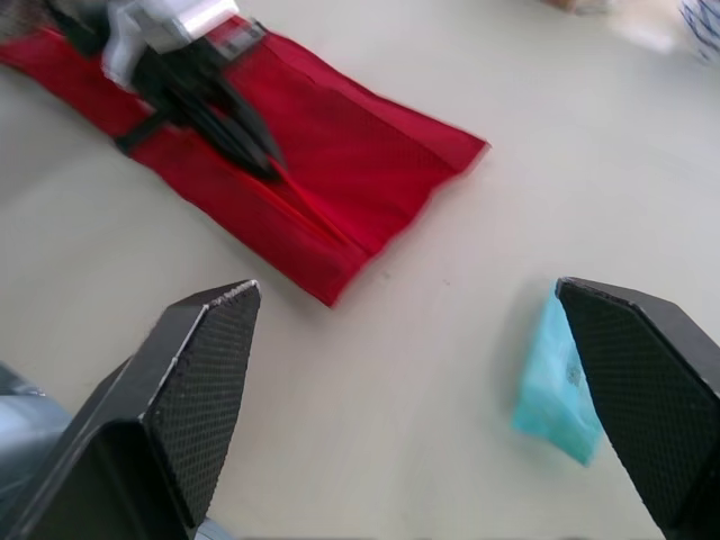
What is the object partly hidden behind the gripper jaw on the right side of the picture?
A small teal packet

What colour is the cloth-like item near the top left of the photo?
The cloth-like item is red.

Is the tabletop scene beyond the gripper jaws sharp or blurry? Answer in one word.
Blurry

How far is the spot at pixel 75,30 from me, looking through this camera? [cm]
Around 28.4 cm.

hey which is further back, the teal packet at pixel 555,394 or the spot at pixel 287,246
The spot at pixel 287,246.

